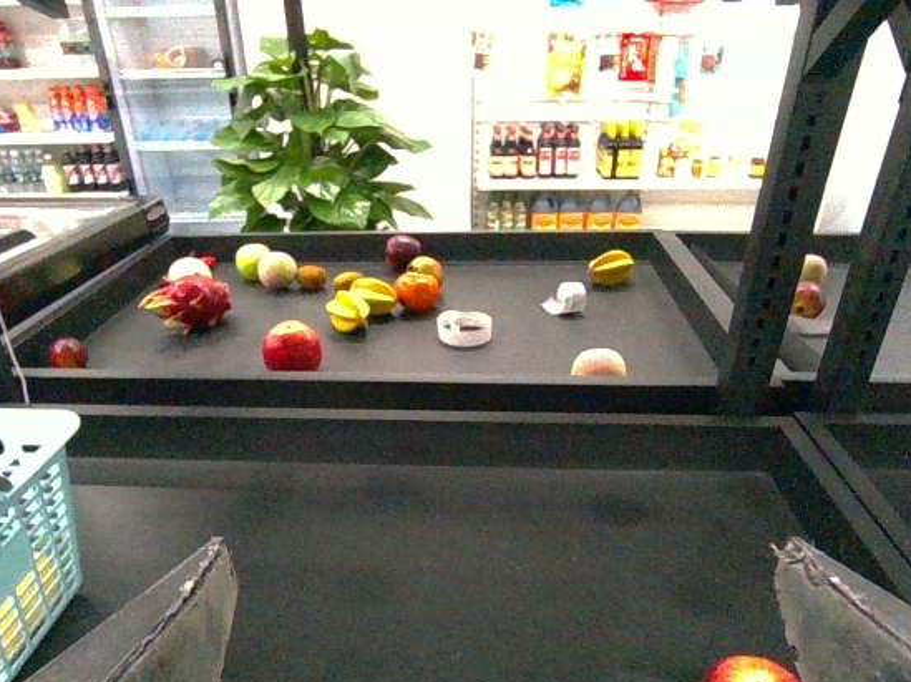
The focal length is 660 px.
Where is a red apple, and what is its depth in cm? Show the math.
Location: (291, 344)
Edges: (263, 345), (321, 345)
Apparent span = 321 - 263 = 58 px
Real span ≈ 8.8 cm
Distance from the camera = focal length · real span / apparent span = 660 · 8.8 / 58 = 100.1 cm
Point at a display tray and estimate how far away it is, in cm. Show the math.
Location: (659, 355)
Edges: (37, 316), (717, 324)
Apparent span = √((717 - 37)² + (324 - 316)²) = 680 px
Real span ≈ 113.9 cm
Distance from the camera = focal length · real span / apparent span = 660 · 113.9 / 680 = 110.5 cm
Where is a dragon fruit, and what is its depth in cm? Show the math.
Location: (191, 302)
Edges: (150, 310), (229, 299)
Apparent span = √((229 - 150)² + (310 - 299)²) = 80 px
Real span ≈ 13.8 cm
Distance from the camera = focal length · real span / apparent span = 660 · 13.8 / 80 = 113.8 cm
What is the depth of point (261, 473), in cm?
82.5
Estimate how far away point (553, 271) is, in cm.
143.4
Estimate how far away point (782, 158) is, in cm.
66.8
